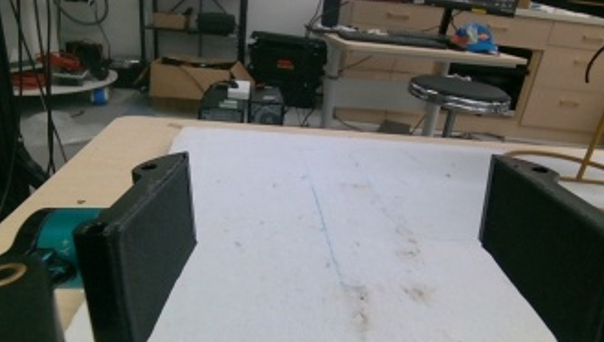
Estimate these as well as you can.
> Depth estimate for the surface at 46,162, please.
165.3 cm
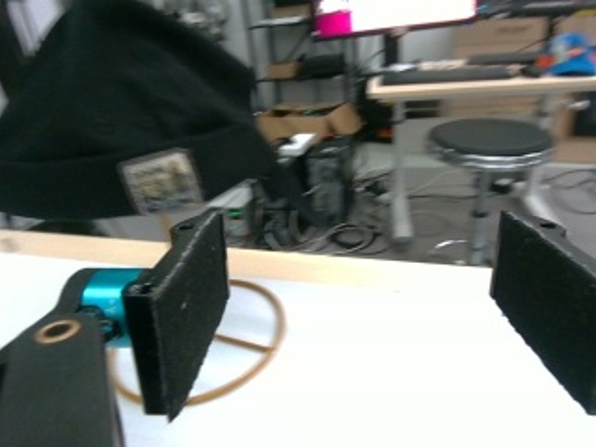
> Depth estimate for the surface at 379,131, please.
287.9 cm
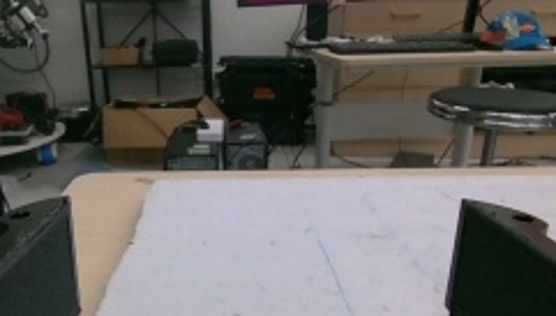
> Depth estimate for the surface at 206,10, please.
302.4 cm
